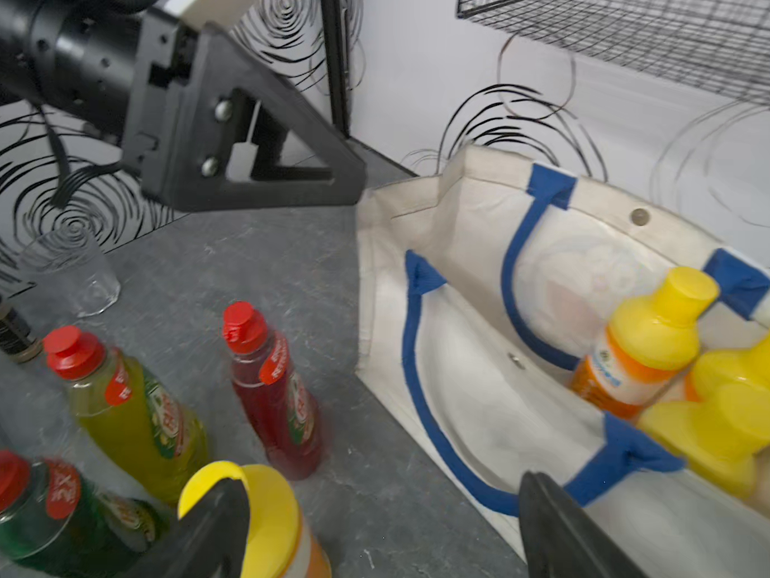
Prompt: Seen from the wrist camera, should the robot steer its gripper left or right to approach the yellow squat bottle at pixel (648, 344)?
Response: right

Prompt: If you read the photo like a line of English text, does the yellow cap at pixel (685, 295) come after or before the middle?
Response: after

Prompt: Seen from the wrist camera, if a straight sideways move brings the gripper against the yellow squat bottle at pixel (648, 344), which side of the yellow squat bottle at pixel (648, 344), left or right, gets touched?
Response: left

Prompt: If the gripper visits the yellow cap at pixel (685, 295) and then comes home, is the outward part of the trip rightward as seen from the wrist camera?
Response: yes

